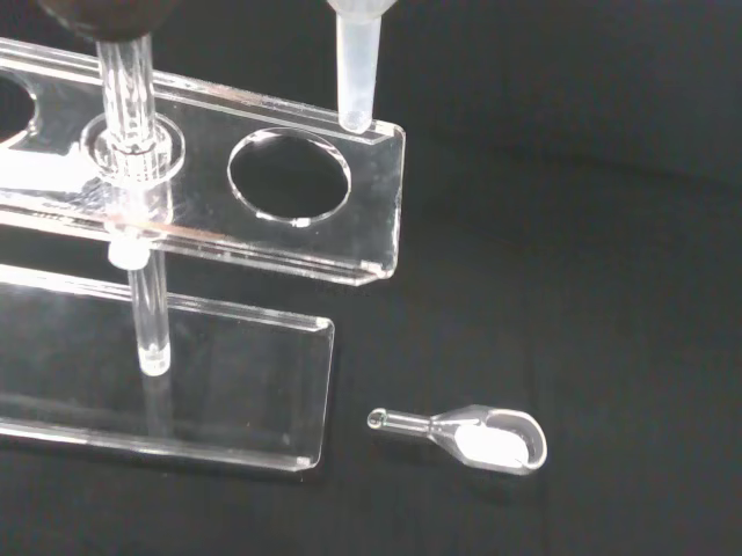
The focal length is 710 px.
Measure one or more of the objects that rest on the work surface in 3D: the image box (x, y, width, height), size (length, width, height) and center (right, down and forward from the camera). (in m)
- glass weighing scoop: [368, 405, 179, 71], [0.106, 0.032, 0.015], [0.052, 0.093, 0.420] m

